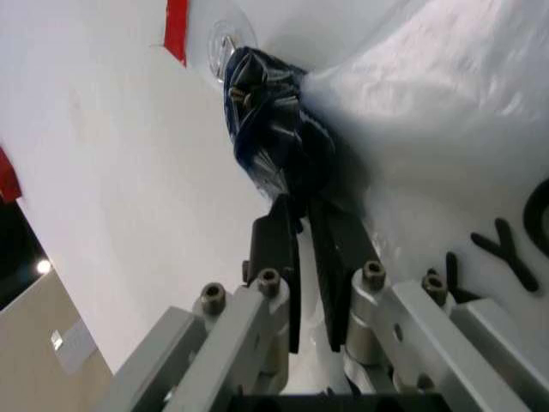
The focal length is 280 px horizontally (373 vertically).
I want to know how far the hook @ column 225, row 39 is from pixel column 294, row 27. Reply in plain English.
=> The estimated distance from pixel column 294, row 27 to the hook @ column 225, row 39 is 5.0 cm.
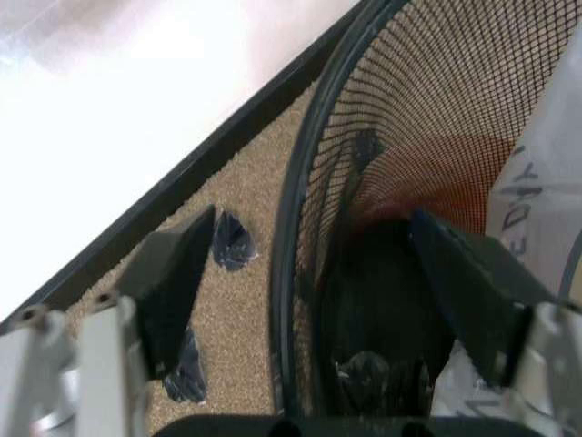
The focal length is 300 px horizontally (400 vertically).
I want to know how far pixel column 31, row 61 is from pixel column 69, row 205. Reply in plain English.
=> The estimated distance from pixel column 69, row 205 to pixel column 31, row 61 is 11.6 cm.
